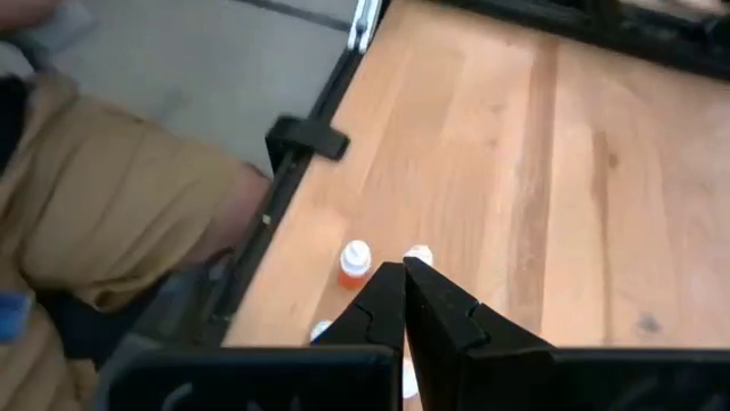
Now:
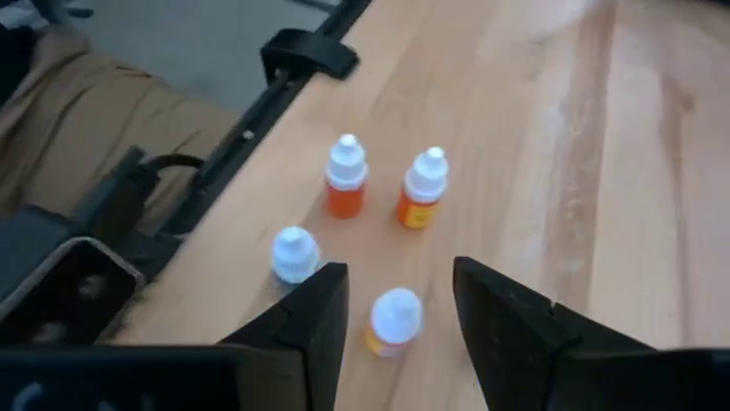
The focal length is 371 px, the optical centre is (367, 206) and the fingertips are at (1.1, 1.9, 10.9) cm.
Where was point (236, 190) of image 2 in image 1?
[265, 271]
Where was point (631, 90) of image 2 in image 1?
[570, 146]
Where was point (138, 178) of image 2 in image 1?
[198, 284]
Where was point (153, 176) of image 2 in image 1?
[206, 279]
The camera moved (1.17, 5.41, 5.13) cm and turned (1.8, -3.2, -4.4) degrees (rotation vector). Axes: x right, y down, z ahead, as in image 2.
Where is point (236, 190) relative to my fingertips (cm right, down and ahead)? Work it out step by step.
Match in image 1: (265, 271)
Lens distortion: small
With the camera's turn undone = (265, 271) rotated by (-1.8, 3.2, 4.4) degrees = (281, 275)
Shift in y = 275 - 190 = 85 px
Pixels from centre = 275 - 206 = 69 px
Depth = (focal length · move down - pixels from centre · move ahead) / shift = (371 · 5.41 - 69 · 5.13) / 85 = (2007.11 - 353.97) / 85 = 1653.14 / 85 = 19.4 cm
Right of the camera = (x - centre x) · depth / focal length = (236 - 367) · 19.4 / 371 = -6.9 cm
Down from the camera = (y - centre y) · depth / focal length = (190 - 206) · 19.4 / 371 = -0.8 cm
From the fingertips = (right, down, depth) - fingertips = (-6.9, -0.8, 19.4) - (1.1, 1.9, 10.9) = (-8.0, -2.7, 8.5) cm
Between the fingers? no
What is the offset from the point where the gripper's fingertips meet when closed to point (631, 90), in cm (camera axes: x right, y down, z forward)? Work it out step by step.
Match in image 1: (570, 146)
Lens distortion: small
With the camera's turn undone = (570, 146) rotated by (-1.8, 3.2, 4.4) degrees = (601, 173)
Shift in y = 173 - 90 = 83 px
Pixels from centre = 173 - 206 = -33 px
Depth = (focal length · move down - pixels from centre · move ahead) / shift = (371 · 5.41 - (-33) · 5.13) / 83 = (2007.11 - (-169.29)) / 83 = 2176.4 / 83 = 26.2 cm
Right of the camera ≈ 18.9 cm
Down from the camera ≈ -8.3 cm
From the fingertips = (right, down, depth) - fingertips = (18.9, -8.3, 26.2) - (1.1, 1.9, 10.9) = (17.8, -10.2, 15.3) cm
Between the fingers? no
